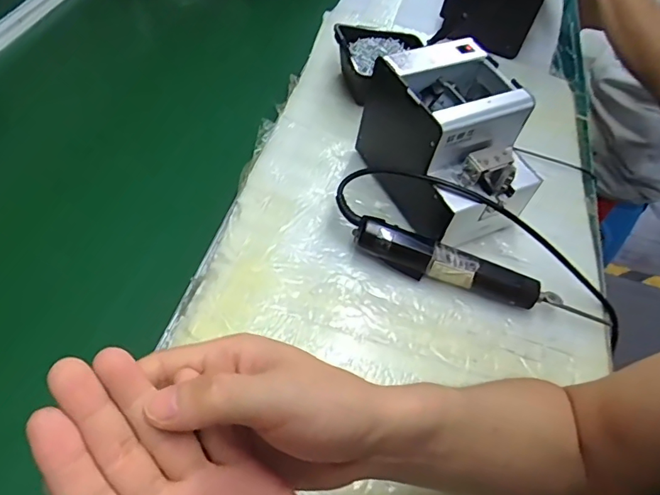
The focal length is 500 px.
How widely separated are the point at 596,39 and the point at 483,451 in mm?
1050

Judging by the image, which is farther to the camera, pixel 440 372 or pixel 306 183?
pixel 306 183

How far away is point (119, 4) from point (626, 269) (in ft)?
5.89

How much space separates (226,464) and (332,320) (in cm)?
27.1

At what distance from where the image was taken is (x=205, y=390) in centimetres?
20.9

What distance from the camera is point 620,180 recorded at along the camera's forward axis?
992 mm

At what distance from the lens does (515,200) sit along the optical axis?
54.0 centimetres

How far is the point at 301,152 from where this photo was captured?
2.076 feet

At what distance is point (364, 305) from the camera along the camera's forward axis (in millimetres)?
513

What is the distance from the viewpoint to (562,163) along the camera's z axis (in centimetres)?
67.9

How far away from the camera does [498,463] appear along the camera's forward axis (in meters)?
0.32

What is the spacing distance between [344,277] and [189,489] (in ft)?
1.08

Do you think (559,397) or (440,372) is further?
(440,372)

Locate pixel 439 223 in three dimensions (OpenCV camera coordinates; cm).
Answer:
(11.6, -2.6, 52.8)

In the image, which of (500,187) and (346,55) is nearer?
(500,187)

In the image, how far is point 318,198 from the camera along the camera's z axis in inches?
23.37

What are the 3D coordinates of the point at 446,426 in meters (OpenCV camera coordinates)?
(0.066, 0.101, 0.282)

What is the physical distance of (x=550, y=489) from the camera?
0.35m

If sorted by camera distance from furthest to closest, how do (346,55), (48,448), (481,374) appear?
(346,55), (481,374), (48,448)

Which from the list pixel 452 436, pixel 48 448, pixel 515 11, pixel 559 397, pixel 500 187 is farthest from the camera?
pixel 515 11

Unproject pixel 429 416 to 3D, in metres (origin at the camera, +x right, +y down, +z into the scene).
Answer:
(0.053, 0.091, 0.266)

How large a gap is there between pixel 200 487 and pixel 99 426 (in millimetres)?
52

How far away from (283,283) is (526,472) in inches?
10.86
